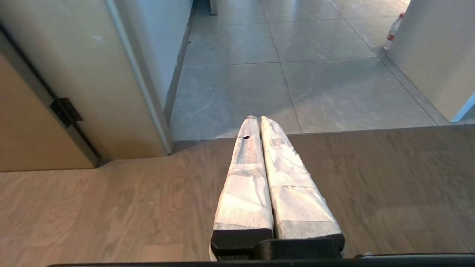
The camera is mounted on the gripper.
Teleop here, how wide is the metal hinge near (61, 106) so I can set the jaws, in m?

0.058 metres.

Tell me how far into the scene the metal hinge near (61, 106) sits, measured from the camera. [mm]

770 millimetres.

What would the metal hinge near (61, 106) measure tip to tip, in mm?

85 millimetres.

